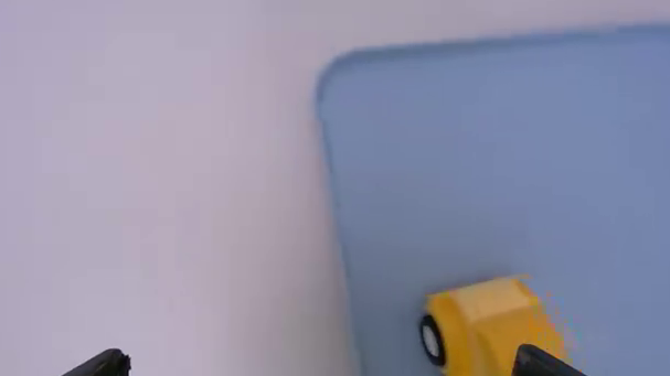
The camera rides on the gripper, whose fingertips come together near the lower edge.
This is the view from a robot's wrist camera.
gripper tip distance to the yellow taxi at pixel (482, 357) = 14 centimetres
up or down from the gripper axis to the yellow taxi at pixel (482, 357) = down
